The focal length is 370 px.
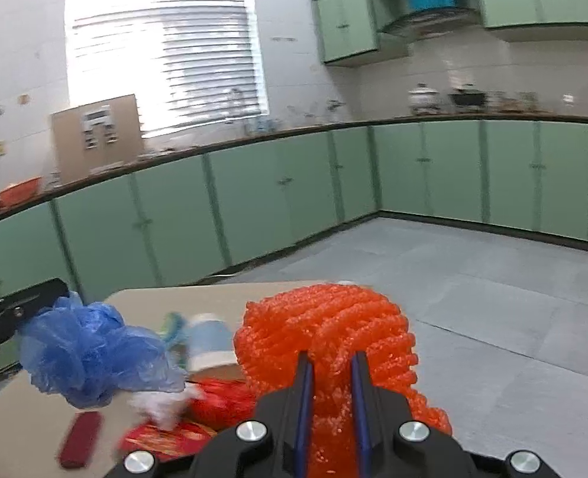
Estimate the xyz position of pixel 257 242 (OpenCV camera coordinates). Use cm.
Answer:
(-22.3, 1.8, 218.5)

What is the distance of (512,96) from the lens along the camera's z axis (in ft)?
6.006

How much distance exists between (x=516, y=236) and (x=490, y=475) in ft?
7.503

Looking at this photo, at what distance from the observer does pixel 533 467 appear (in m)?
0.054

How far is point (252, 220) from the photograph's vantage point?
2.142 meters

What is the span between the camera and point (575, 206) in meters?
1.554

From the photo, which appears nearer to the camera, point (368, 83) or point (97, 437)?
point (97, 437)

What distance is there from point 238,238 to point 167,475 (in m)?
2.068

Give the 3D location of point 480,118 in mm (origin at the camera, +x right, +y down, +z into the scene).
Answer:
(1098, -760, 1901)

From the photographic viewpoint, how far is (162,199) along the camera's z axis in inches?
71.47

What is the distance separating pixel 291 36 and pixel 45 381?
309.9 centimetres

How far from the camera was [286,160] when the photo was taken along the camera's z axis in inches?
87.41

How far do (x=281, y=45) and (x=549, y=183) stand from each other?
221.5 cm

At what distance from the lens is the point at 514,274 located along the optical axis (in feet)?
4.901

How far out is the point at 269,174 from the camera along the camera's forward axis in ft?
7.081

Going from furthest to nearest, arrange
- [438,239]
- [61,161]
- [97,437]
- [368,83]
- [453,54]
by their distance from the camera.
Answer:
[368,83], [453,54], [438,239], [61,161], [97,437]

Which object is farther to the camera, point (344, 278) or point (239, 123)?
point (239, 123)

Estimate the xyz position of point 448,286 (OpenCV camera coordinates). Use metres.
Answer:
(0.694, 0.207, 1.519)

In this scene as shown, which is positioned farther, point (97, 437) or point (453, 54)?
point (453, 54)

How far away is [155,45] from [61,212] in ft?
4.348

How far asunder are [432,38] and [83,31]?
253.9 cm

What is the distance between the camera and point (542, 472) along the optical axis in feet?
0.169

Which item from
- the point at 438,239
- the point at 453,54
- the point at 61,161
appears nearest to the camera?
the point at 61,161
